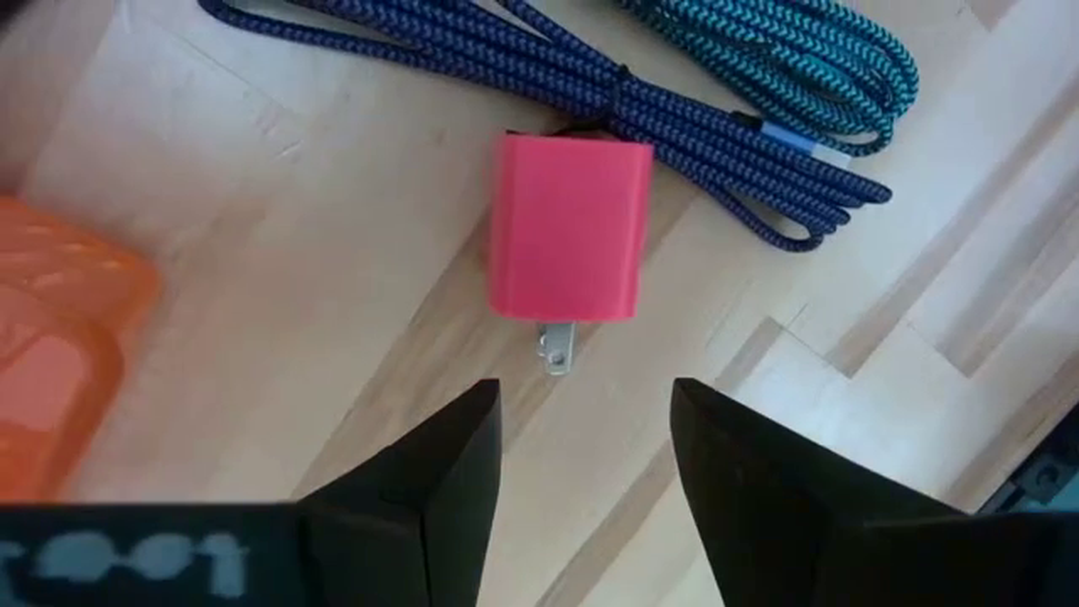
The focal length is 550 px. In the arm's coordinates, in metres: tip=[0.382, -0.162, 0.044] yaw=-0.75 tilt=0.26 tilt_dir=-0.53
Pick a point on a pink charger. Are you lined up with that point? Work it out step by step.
Pink charger: pixel (570, 194)
Spot straight below the gripper: (541, 337)
Offset right in the picture ≈ 0.000 m
Offset up in the picture ≈ 0.040 m
Picture right, in the arm's axes = (cos(yaw), sin(yaw)) = (cos(-0.75), sin(-0.75)) = (0.732, -0.682)
Picture up, in the arm's axes = (-sin(yaw), cos(yaw)) = (0.682, 0.732)
Move = offset right * picture right + offset up * picture up = 0.000 * (0.732, -0.682) + 0.040 * (0.682, 0.732) = (0.027, 0.029) m
Goal = tip + move = (0.382, -0.162) + (0.027, 0.029) = (0.409, -0.133) m
Length of the move = sqrt(0.027^2 + 0.029^2) = 0.040 m
Lined up (within 0.02 m)? 0.040 >= 0.02, so no
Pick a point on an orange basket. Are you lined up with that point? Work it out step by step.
Orange basket: pixel (64, 326)
Spot straight below the gripper: (541, 337)
Offset right in the picture ≈ -0.085 m
Offset up in the picture ≈ 0.024 m
Picture right, in the arm's axes = (cos(yaw), sin(yaw)) = (cos(-0.75), sin(-0.75)) = (0.732, -0.682)
Picture up, in the arm's axes = (-sin(yaw), cos(yaw)) = (0.682, 0.732)
Move = offset right * picture right + offset up * picture up = -0.085 * (0.732, -0.682) + 0.024 * (0.682, 0.732) = (-0.046, 0.076) m
Goal = tip + move = (0.382, -0.162) + (-0.046, 0.076) = (0.336, -0.086) m
Length of the move = sqrt((-0.046)^2 + 0.076^2) = 0.089 m
Lined up (within 0.02 m)? 0.089 >= 0.02, so no
